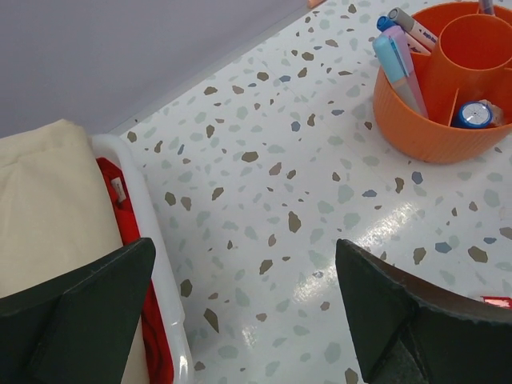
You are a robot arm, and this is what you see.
- what is distance of the tub near [169, 297] to the camera
(in cm)
= 23.9
- Horizontal alignment with the tub near [169, 297] requires moving which way, left or right?
= left
- Q: lateral offset of the white basket near [166, 278] from the end effector's fingertips. (in cm)
= left by 6.6
- 1 cm forward along the gripper axis — would that still leave it short of the white basket near [166, 278]? Write 1 for yes and 0 for no.
= 1
